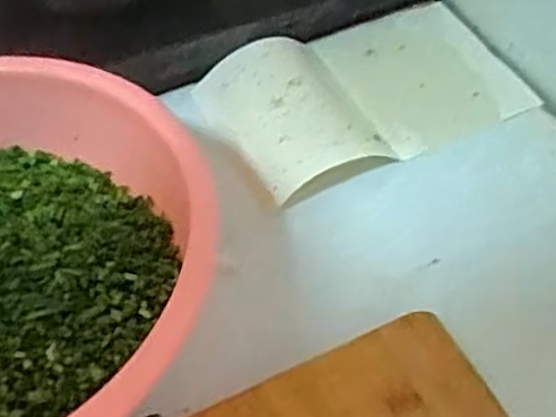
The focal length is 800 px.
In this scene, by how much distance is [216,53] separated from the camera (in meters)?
0.620

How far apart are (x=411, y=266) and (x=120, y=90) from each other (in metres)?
0.221

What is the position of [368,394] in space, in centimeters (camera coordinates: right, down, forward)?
(5.0, 10.2, 43.9)

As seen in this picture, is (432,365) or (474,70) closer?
(432,365)

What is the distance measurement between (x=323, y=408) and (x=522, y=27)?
1.187 ft

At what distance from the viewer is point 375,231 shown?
54.4cm

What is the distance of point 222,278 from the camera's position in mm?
537

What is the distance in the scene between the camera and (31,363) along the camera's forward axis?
43.0 cm

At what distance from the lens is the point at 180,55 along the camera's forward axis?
621 mm

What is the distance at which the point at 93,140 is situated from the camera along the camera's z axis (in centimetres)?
52.2

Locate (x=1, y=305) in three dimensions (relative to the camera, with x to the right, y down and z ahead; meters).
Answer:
(-0.149, 0.053, 0.436)

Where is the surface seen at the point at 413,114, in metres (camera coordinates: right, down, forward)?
(0.100, -0.069, 0.588)

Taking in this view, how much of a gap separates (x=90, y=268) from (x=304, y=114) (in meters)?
0.202

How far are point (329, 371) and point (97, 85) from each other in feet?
0.758

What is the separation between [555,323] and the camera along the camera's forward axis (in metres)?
0.523

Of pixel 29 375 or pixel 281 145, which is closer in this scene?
pixel 29 375

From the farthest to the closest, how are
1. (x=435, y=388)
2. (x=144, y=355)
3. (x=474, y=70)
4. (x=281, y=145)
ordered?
(x=474, y=70) → (x=281, y=145) → (x=435, y=388) → (x=144, y=355)

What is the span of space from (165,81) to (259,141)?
4.24 inches

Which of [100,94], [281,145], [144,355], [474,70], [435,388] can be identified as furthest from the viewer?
[474,70]

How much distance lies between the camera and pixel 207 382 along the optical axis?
504 mm

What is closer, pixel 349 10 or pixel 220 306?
pixel 220 306

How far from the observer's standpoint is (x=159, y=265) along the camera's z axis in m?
0.465

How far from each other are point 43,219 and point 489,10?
15.30 inches
